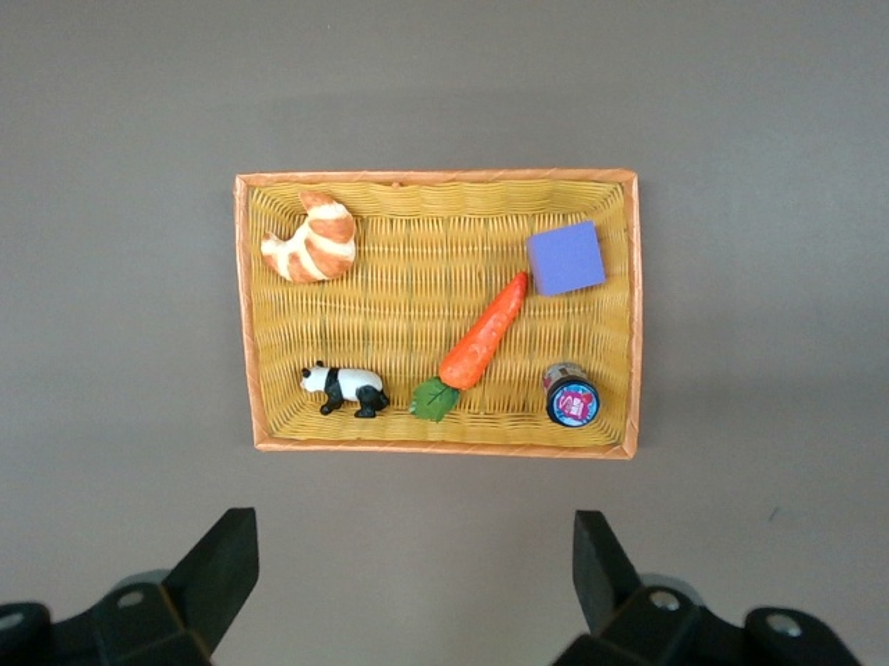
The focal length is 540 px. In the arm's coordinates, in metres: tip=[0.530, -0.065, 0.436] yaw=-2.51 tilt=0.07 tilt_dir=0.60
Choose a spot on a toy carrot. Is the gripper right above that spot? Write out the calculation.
Toy carrot: at (464, 364)
Spot straight below the gripper: (466, 365)
Error right in the picture ~ -0.002 m
Error up in the picture ~ 0.002 m
Picture right, in the arm's axes = (cos(yaw), sin(yaw)) = (cos(-2.51), sin(-2.51)) = (-0.807, -0.590)
Picture up, in the arm's axes = (-sin(yaw), cos(yaw)) = (0.590, -0.807)
Move = error right * picture right + error up * picture up = -0.002 * (-0.807, -0.590) + 0.002 * (0.590, -0.807) = (0.003, 0.000) m
Target = tip + move = (0.530, -0.065) + (0.003, 0.000) = (0.533, -0.065) m
Distance to move = sqrt(0.003**2 + 0.000**2) = 0.003 m
Lined up (within 0.02 m)? 0.003 < 0.02, so yes
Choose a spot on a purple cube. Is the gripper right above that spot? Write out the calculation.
Purple cube: at (566, 257)
Spot straight below the gripper: (466, 365)
Error right in the picture ~ 0.097 m
Error up in the picture ~ 0.107 m
Picture right, in the arm's axes = (cos(yaw), sin(yaw)) = (cos(-2.51), sin(-2.51)) = (-0.807, -0.590)
Picture up, in the arm's axes = (-sin(yaw), cos(yaw)) = (0.590, -0.807)
Move = error right * picture right + error up * picture up = 0.097 * (-0.807, -0.590) + 0.107 * (0.590, -0.807) = (-0.015, -0.144) m
Target = tip + move = (0.530, -0.065) + (-0.015, -0.144) = (0.515, -0.209) m
Distance to move = sqrt((-0.015)**2 + (-0.144)**2) = 0.145 m
Lined up (within 0.02 m)? 0.145 >= 0.02, so no
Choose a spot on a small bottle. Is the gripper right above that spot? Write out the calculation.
Small bottle: at (572, 398)
Spot straight below the gripper: (466, 365)
Error right in the picture ~ 0.101 m
Error up in the picture ~ -0.026 m
Picture right, in the arm's axes = (cos(yaw), sin(yaw)) = (cos(-2.51), sin(-2.51)) = (-0.807, -0.590)
Picture up, in the arm's axes = (-sin(yaw), cos(yaw)) = (0.590, -0.807)
Move = error right * picture right + error up * picture up = 0.101 * (-0.807, -0.590) + (-0.026) * (0.590, -0.807) = (-0.097, -0.039) m
Target = tip + move = (0.530, -0.065) + (-0.097, -0.039) = (0.433, -0.104) m
Distance to move = sqrt((-0.097)**2 + (-0.039)**2) = 0.105 m
Lined up (within 0.02 m)? 0.105 >= 0.02, so no
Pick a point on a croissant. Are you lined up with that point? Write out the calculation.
Croissant: at (320, 253)
Spot straight below the gripper: (466, 365)
Error right in the picture ~ -0.147 m
Error up in the picture ~ 0.120 m
Picture right, in the arm's axes = (cos(yaw), sin(yaw)) = (cos(-2.51), sin(-2.51)) = (-0.807, -0.590)
Picture up, in the arm's axes = (-sin(yaw), cos(yaw)) = (0.590, -0.807)
Move = error right * picture right + error up * picture up = -0.147 * (-0.807, -0.590) + 0.120 * (0.590, -0.807) = (0.189, -0.010) m
Target = tip + move = (0.530, -0.065) + (0.189, -0.010) = (0.719, -0.075) m
Distance to move = sqrt(0.189**2 + (-0.010)**2) = 0.189 m
Lined up (within 0.02 m)? 0.189 >= 0.02, so no
